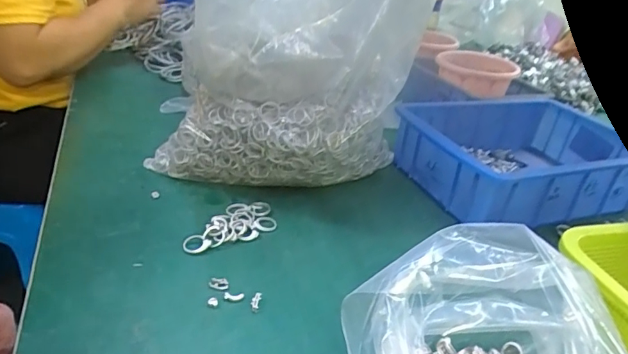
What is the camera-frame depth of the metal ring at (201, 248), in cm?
43.3
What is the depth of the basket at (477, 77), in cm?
83.5
